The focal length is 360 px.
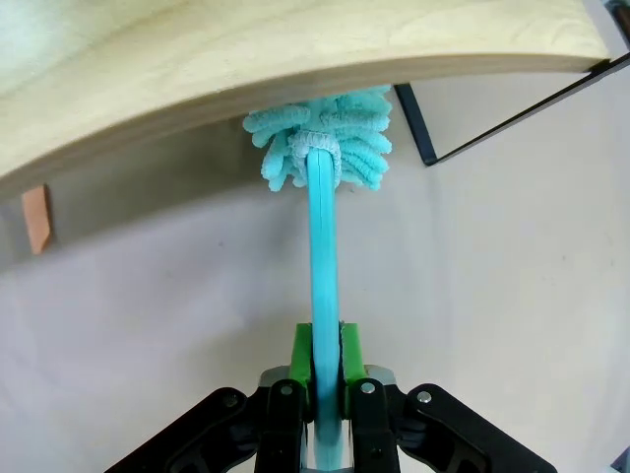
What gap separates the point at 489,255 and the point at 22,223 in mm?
344

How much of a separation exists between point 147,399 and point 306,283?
0.132 m

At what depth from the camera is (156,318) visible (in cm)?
20.5

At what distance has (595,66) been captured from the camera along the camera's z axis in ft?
0.295

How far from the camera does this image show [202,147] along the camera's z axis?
8.57 inches

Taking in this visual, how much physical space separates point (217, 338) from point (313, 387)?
0.111 m

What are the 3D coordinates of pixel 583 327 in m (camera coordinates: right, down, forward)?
(0.245, 0.079, 0.262)

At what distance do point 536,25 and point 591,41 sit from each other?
29 mm

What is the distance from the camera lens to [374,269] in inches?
9.09

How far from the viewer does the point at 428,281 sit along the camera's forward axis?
0.237m

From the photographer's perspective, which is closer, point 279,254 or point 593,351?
point 279,254

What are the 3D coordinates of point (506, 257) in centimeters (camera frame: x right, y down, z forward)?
(14.4, 1.2, 25.0)

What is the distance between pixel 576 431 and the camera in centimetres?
25.9

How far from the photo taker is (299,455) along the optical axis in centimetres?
7.8

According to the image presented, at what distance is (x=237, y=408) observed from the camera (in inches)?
3.80

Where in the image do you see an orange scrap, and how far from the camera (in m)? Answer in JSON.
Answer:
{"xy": [37, 217], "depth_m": 0.193}

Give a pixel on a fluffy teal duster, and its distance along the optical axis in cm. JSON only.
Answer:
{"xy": [326, 145], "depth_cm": 12.8}

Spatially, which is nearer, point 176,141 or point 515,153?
point 176,141
